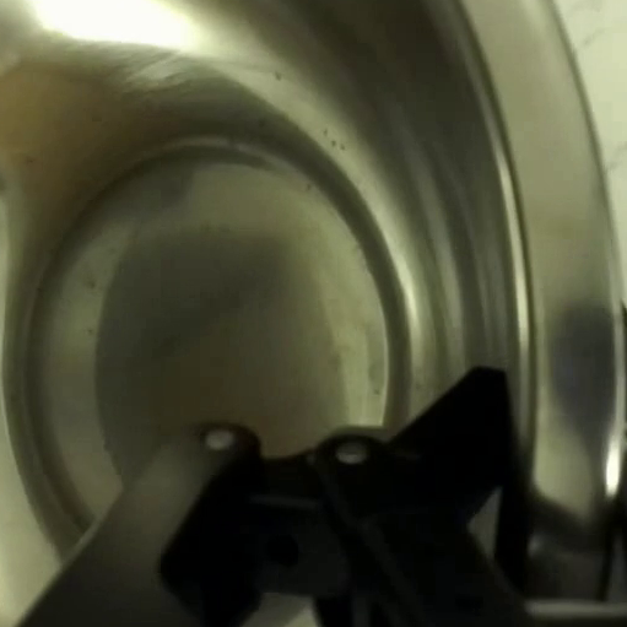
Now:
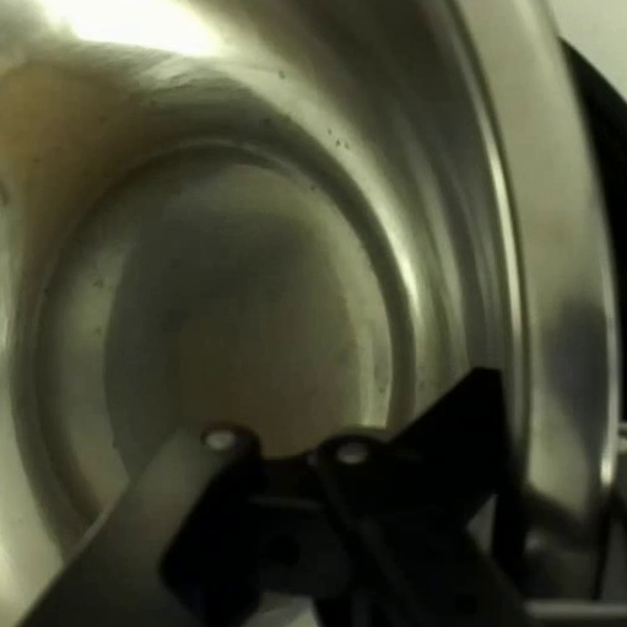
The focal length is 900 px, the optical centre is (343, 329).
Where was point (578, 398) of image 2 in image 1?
on the gripper
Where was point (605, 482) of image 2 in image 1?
on the gripper
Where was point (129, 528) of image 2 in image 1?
on the gripper
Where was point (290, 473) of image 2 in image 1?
on the gripper
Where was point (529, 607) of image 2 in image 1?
on the gripper
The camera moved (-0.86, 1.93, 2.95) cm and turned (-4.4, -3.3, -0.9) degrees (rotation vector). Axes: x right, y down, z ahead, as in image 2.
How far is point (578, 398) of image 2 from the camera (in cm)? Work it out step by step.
In image 1: it moves with the camera, so can't triangulate
Depth ≈ 11.3 cm
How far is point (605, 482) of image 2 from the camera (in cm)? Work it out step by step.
In image 1: it moves with the camera, so can't triangulate
Depth ≈ 11.6 cm
